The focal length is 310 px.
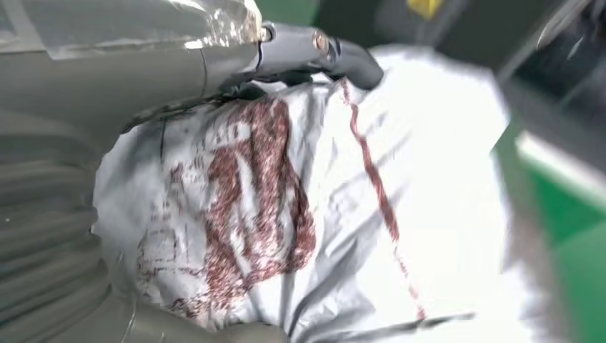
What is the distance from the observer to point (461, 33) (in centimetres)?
21.8

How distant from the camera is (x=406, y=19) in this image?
0.749 feet

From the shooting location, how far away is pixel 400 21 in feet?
0.756

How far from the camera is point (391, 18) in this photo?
0.232m
